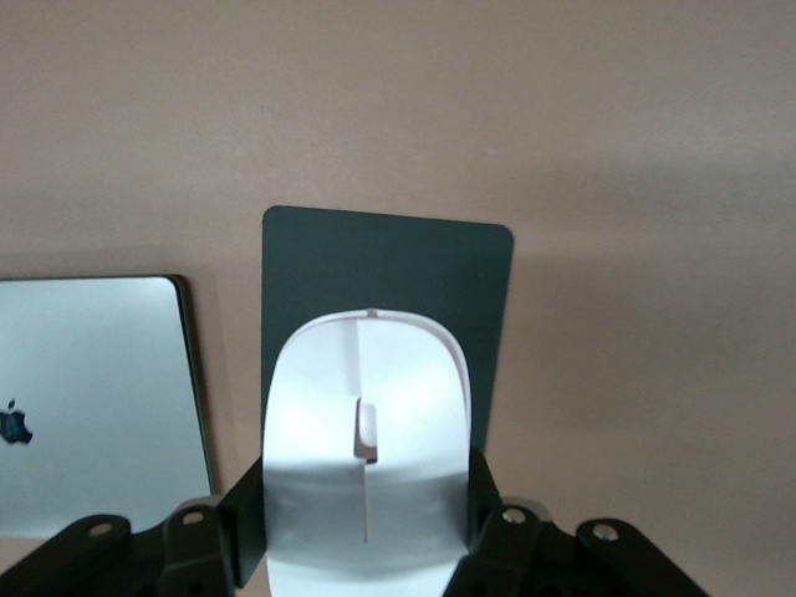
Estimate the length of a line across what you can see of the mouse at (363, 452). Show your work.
True size ≈ 5.7 cm
Edge pixels: (263, 452), (468, 452)
Size in the image = 468 − 263 = 205 px
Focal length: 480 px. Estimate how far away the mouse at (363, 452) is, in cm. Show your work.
Distance from the camera = focal length × true size ÷ size in the image = 480 × 5.7 ÷ 205 = 13.3 cm
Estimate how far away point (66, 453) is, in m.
0.37
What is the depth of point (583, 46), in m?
0.28
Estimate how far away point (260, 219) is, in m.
0.32
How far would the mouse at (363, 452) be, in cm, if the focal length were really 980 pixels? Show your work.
Distance from the camera = focal length × true size ÷ size in the image = 980 × 5.7 ÷ 205 = 27.2 cm
